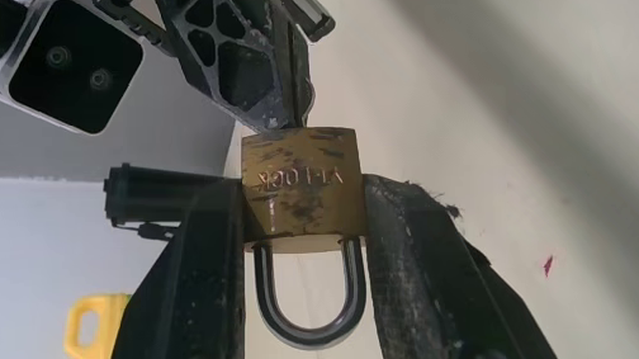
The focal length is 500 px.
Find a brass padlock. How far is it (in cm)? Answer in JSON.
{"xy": [303, 183], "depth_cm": 9.6}
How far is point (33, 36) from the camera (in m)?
0.161
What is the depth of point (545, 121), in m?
0.177
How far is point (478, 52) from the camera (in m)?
0.214
